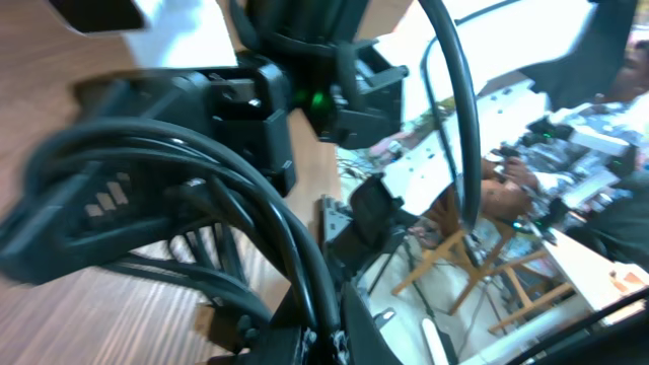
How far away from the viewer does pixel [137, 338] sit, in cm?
29.5 cm

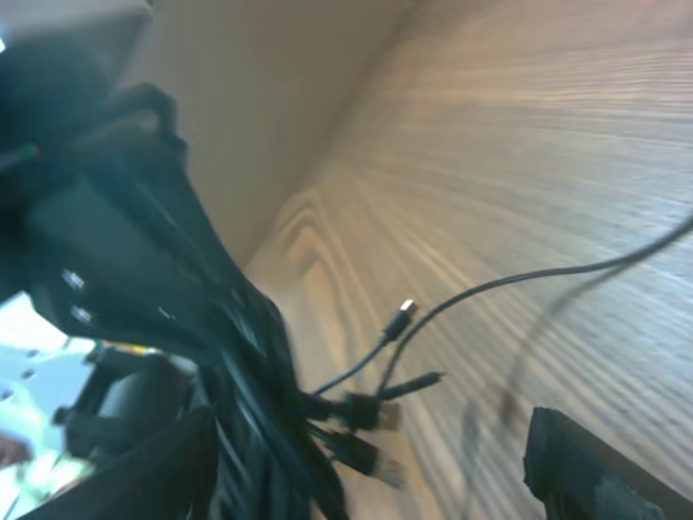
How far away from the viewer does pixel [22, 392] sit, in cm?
32.8 cm

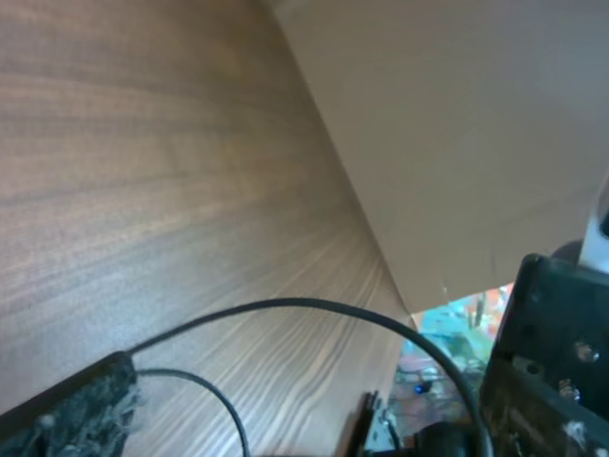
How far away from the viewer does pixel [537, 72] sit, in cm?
77.7 cm

